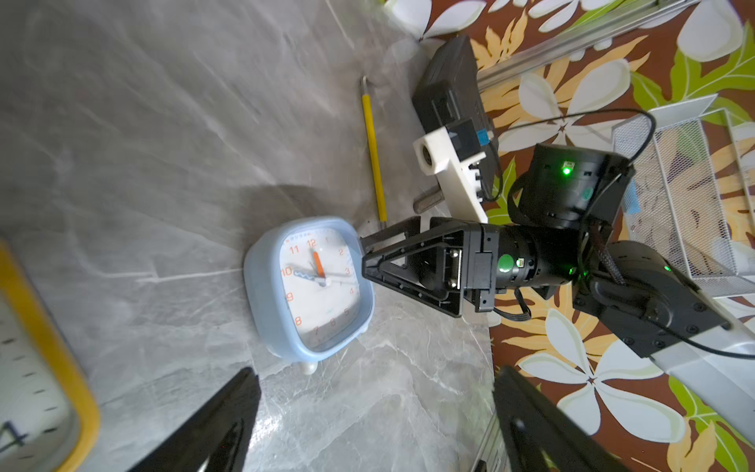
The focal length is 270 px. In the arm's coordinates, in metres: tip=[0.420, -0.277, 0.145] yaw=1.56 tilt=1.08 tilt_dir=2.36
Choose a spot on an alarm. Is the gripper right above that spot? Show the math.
Alarm: pixel (313, 286)
Going straight down, the gripper lands at: (217, 345)
Gap right in the image ≈ 0.044 m
Gap up in the image ≈ 0.035 m
Image right, in the arm's axes = (cos(yaw), sin(yaw)) = (cos(1.56), sin(1.56)) = (0.011, 1.000)
Image up, in the arm's axes = (-sin(yaw), cos(yaw)) = (-1.000, 0.011)
Move = gap right × image right + gap up × image up = 0.044 × (0.011, 1.000) + 0.035 × (-1.000, 0.011) = (-0.035, 0.044) m
New position = tip + move = (0.420, -0.277) + (-0.035, 0.044) = (0.385, -0.233) m
Length of the move = √((-0.035)² + 0.044²) = 0.056 m
Lined up (within 0.02 m)? 0.056 ≥ 0.02, so no
